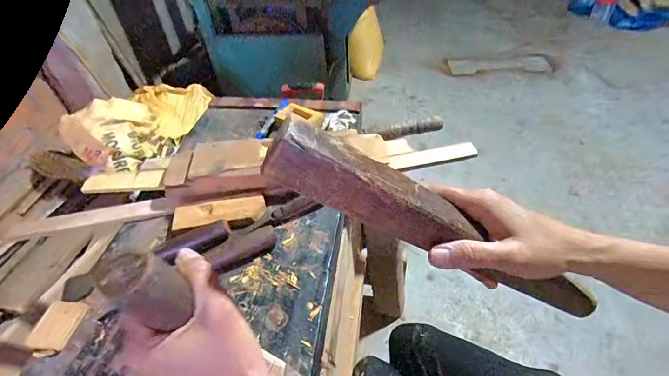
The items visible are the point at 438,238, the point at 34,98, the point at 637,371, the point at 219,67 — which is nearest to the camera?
the point at 438,238

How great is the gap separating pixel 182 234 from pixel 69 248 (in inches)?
33.37

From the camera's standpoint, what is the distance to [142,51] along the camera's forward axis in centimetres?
214.6

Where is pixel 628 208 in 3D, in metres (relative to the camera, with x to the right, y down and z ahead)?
(1.149, 0.081, 1.395)

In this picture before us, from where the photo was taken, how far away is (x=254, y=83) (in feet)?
6.659

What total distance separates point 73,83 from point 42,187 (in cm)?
41.9

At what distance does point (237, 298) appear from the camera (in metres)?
0.530

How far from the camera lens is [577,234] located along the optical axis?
0.944 feet

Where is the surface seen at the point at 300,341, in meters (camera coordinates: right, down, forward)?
(-0.046, 0.205, 0.477)

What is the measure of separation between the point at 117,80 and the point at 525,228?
169.4cm

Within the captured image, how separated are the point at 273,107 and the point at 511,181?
1160mm

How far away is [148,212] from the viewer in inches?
25.61

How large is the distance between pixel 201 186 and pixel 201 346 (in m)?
0.446

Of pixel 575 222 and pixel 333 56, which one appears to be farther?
pixel 333 56

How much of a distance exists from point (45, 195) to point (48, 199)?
2.1 cm

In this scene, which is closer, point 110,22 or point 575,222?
point 575,222

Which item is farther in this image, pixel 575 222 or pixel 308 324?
pixel 575 222

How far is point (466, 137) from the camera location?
78.15 inches

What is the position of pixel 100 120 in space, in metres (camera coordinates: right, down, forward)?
(-0.728, -0.210, 1.108)

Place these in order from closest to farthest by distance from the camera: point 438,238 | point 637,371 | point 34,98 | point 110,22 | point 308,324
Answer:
point 438,238 < point 308,324 < point 637,371 < point 34,98 < point 110,22

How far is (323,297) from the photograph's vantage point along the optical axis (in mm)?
521

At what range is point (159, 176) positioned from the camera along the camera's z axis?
2.264 feet

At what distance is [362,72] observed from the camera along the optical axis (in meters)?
2.209
